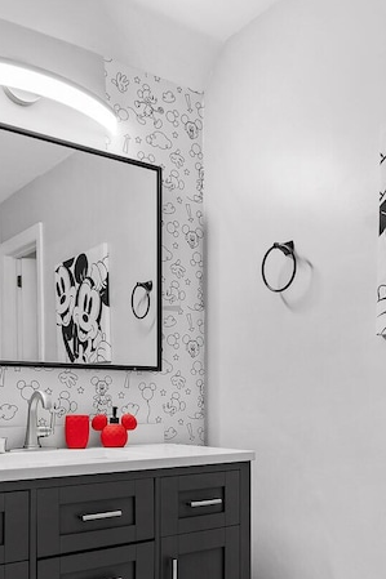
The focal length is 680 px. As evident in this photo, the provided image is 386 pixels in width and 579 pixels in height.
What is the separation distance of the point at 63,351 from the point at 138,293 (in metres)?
0.39

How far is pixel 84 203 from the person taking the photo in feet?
8.17

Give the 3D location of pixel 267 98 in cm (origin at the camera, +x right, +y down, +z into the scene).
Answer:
(28, -68, 261)

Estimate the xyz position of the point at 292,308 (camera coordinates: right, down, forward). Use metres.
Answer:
(0.35, 0.07, 2.39)

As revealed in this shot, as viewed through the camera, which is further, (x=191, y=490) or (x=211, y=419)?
(x=211, y=419)

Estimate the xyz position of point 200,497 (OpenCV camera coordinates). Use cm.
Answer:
(2, 63, 199)

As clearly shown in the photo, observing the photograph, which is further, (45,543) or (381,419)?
(381,419)

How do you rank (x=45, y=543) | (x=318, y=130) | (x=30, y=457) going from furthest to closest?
(x=318, y=130), (x=30, y=457), (x=45, y=543)

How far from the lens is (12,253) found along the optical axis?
2.29 metres

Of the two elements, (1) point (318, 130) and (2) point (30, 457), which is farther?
(1) point (318, 130)

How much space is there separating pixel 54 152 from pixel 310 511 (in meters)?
1.51

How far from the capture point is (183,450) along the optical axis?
221 centimetres

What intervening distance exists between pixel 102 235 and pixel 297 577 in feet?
4.60

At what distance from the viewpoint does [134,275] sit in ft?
8.53

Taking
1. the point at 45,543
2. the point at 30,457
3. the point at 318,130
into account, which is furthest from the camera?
the point at 318,130

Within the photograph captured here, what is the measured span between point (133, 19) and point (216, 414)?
58.9 inches

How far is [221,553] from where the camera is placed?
6.63 ft

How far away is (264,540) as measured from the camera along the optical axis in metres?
2.39

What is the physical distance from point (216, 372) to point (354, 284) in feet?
2.62

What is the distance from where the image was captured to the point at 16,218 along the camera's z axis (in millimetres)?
2323

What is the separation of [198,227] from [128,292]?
481 mm

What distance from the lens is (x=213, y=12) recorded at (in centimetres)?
268

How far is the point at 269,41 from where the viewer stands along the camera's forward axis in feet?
8.63
